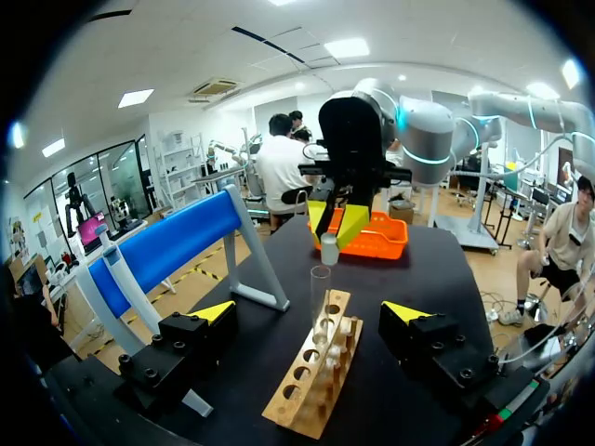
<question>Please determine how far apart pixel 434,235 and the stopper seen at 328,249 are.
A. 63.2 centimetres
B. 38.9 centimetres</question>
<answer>A</answer>
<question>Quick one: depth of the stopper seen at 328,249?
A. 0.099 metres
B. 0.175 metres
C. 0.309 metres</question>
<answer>B</answer>
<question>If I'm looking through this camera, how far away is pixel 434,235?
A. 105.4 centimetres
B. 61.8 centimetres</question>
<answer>B</answer>
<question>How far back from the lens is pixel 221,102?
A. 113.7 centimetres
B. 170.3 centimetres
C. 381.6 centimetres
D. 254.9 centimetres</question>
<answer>C</answer>
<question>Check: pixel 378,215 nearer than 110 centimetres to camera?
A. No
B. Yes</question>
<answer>B</answer>
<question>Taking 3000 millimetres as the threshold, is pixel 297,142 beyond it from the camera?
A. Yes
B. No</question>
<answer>B</answer>
